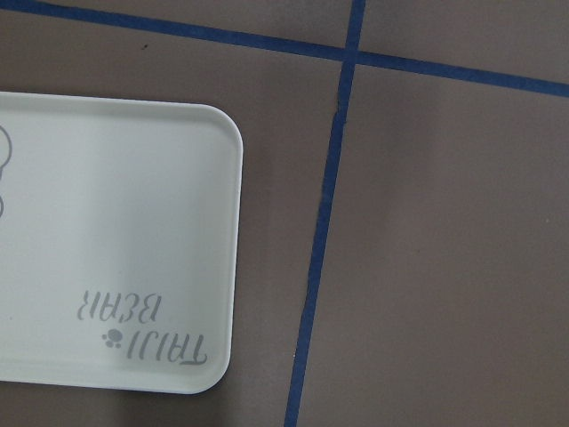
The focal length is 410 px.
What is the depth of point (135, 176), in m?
0.324
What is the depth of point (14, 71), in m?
0.321
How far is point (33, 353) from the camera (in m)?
0.330
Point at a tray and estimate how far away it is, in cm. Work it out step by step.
Location: (119, 189)
Edge pixels: (104, 387), (122, 99)
Size in pixels = √((122 - 104)² + (387 - 99)²) = 289 px
Actual size ≈ 22.7 cm
Distance from the camera = focal length · actual size / size in pixels = 410 · 22.7 / 289 = 32.2 cm
